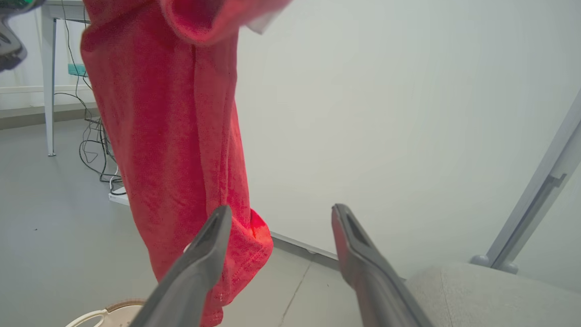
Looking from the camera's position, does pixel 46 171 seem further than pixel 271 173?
Yes

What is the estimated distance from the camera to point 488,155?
613mm

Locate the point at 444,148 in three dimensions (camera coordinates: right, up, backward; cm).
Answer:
(38.2, 3.7, -63.5)

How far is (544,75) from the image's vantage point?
21.07 inches

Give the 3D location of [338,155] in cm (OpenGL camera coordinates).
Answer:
(13.5, 2.2, -72.0)

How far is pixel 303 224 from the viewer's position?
0.83 m

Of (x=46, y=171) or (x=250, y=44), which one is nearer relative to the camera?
(x=250, y=44)

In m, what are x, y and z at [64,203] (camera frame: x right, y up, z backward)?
(-0.894, -0.158, -0.913)

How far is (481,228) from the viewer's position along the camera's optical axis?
2.190 ft

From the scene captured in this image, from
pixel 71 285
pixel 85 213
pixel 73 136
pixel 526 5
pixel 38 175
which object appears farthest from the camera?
pixel 73 136

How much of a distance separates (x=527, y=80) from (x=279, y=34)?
0.57 m

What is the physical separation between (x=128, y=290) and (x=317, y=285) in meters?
0.54

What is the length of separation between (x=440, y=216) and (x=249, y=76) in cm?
66.2

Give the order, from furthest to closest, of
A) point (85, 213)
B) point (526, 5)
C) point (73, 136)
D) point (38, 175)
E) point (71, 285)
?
point (73, 136), point (38, 175), point (85, 213), point (71, 285), point (526, 5)

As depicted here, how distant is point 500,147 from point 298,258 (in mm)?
655

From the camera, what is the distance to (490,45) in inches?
21.51

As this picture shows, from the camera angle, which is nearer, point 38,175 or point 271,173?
point 271,173

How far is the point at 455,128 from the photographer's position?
2.016ft

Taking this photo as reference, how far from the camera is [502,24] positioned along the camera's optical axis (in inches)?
20.81

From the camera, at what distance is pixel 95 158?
4.277 ft

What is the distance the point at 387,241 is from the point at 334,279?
0.21 m

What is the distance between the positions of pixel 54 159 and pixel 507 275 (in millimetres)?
1837

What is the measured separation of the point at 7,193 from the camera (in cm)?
90.1
